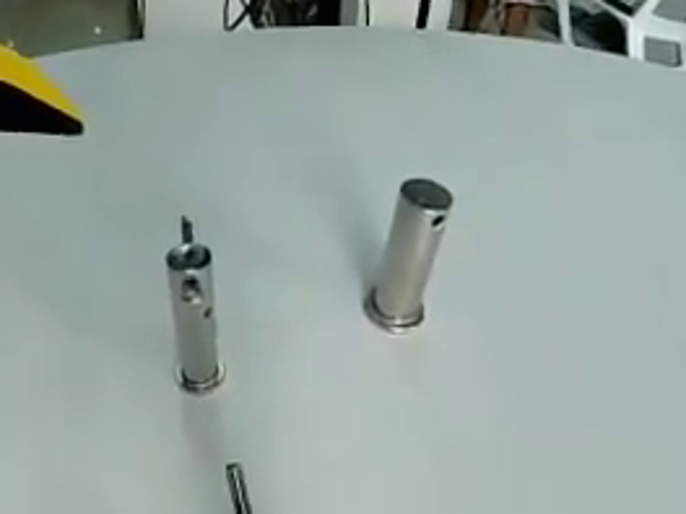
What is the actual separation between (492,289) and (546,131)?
0.203 metres

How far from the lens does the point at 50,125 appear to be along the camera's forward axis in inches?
6.66

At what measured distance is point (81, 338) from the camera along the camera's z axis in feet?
0.679

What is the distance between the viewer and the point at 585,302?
0.268 m

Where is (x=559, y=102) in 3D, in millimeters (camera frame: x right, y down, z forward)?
(199, -140, 456)

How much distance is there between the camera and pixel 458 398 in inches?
8.42

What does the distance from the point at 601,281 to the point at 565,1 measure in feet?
6.380

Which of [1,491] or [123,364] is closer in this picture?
[1,491]

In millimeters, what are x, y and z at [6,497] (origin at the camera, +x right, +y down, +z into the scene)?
(-114, 82, 151)

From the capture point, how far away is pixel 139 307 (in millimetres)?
223

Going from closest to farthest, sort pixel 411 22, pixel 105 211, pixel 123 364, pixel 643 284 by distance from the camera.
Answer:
1. pixel 123 364
2. pixel 105 211
3. pixel 643 284
4. pixel 411 22

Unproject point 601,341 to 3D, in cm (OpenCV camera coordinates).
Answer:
(13.0, 3.7, 25.0)

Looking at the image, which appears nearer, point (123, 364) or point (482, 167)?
point (123, 364)

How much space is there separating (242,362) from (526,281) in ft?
0.492

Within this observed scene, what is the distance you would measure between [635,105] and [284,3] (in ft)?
7.440

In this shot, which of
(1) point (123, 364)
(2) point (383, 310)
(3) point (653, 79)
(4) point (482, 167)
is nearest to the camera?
(1) point (123, 364)

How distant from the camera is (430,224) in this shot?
199 millimetres

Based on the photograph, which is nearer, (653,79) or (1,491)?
(1,491)

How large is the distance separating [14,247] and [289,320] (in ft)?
0.472

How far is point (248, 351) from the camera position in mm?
215

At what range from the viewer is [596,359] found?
0.241m

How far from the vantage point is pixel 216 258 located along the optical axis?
0.825 feet

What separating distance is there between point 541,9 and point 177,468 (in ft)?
7.956
